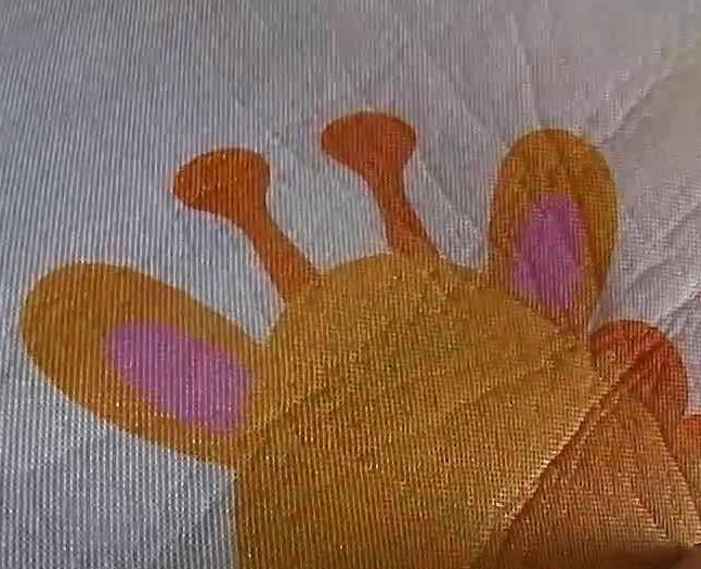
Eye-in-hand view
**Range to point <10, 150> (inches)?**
The camera is 7.1 in from point <10, 150>.

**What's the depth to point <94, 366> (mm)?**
161 mm or so.

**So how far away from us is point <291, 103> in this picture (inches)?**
Point <291, 103> sits about 8.6 in away.

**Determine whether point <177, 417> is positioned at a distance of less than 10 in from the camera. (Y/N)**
Y.

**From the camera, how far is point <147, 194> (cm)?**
Roughly 18.8 cm.

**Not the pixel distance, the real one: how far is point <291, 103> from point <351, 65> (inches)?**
Best guess: 1.0 in.

